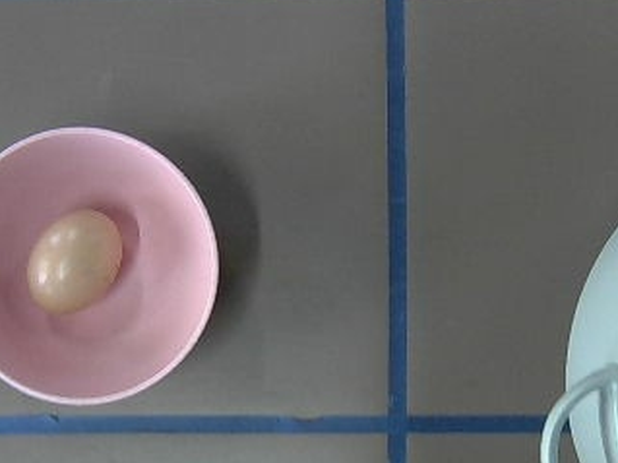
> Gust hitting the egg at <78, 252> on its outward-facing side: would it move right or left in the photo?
Right
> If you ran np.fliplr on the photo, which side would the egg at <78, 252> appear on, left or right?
Right
